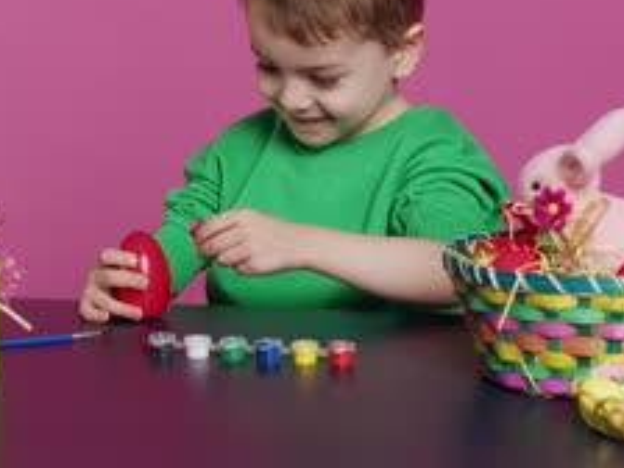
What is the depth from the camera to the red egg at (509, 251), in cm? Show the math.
Opposite edges: (473, 251), (539, 258)
Actual size across the view ~ 5.9 cm
Apparent size = sqrt((539 - 473)**2 + (258 - 251)**2) = 66 px
Focal length ~ 1950 px
Depth = focal length * actual size / apparent size = 1950 * 5.9 / 66 = 174.3 cm
